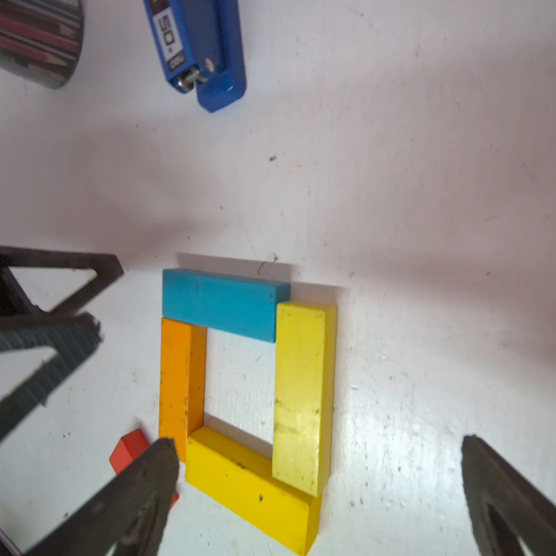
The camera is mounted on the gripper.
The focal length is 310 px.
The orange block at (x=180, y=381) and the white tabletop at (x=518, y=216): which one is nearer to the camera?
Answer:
white tabletop
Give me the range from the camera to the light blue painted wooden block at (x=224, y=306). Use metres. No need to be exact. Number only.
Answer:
0.18
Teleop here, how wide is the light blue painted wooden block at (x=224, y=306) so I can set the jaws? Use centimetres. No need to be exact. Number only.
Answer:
3
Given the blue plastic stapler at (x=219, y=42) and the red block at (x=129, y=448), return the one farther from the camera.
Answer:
red block
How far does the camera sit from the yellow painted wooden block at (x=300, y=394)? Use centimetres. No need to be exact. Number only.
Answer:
16
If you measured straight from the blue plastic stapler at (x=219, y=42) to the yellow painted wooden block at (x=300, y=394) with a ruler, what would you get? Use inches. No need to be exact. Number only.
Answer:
7
